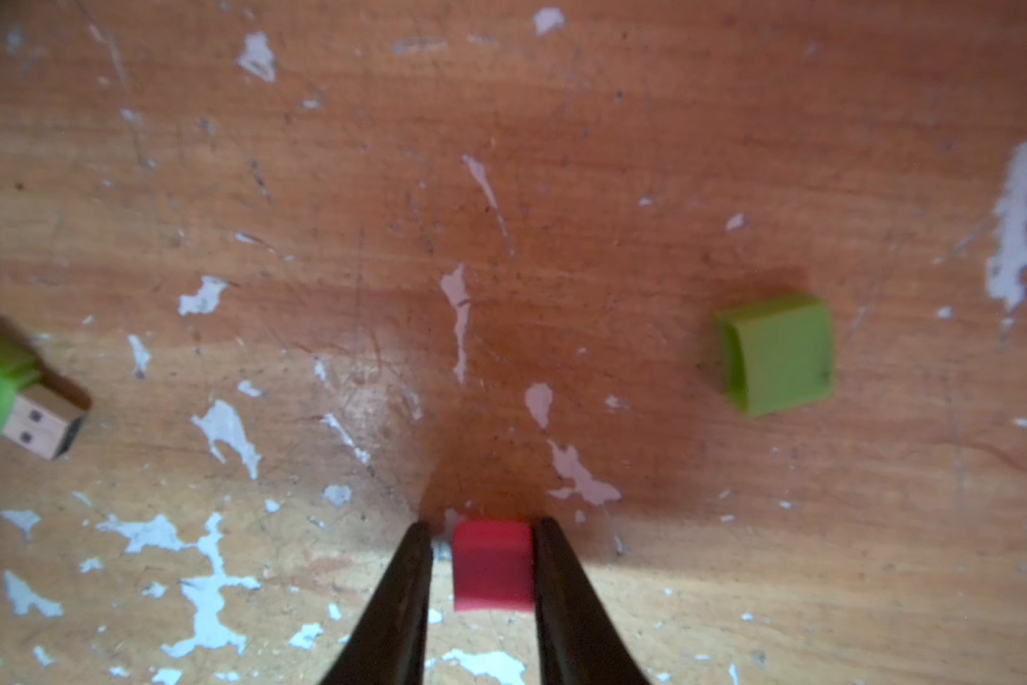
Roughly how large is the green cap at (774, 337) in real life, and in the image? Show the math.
Real size ≈ 1.9 cm
Edge pixels: (767, 299), (789, 408)
Size in the image = √((789 − 767)² + (408 − 299)²) = 111 px
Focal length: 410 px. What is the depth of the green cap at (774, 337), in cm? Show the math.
Depth = focal length × real size ÷ size in the image = 410 × 1.9 ÷ 111 = 7.0 cm
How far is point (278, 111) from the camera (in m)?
0.074
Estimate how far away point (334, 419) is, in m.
0.091
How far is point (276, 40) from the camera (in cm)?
7.1
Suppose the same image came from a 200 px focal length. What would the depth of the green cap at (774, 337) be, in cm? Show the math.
Depth = focal length × real size ÷ size in the image = 200 × 1.9 ÷ 111 = 3.4 cm
